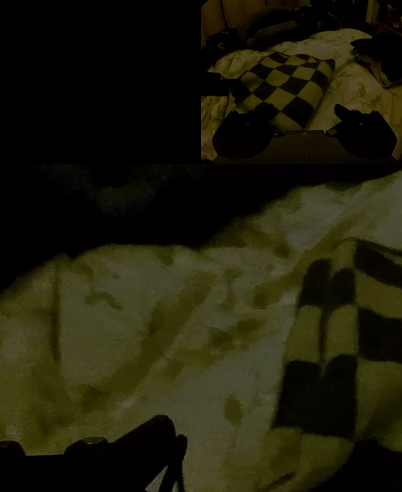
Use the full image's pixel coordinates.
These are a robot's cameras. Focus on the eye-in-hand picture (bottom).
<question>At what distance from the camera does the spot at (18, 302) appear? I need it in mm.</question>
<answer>337 millimetres.</answer>
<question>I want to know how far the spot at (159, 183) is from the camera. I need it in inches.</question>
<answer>15.3 inches.</answer>
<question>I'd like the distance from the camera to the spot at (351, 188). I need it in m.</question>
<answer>0.386 metres.</answer>
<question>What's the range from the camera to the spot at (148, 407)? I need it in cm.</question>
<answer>28.9 centimetres.</answer>
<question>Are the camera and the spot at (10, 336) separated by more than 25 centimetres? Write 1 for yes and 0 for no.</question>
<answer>1</answer>
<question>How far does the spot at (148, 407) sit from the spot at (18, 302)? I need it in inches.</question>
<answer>6.3 inches.</answer>
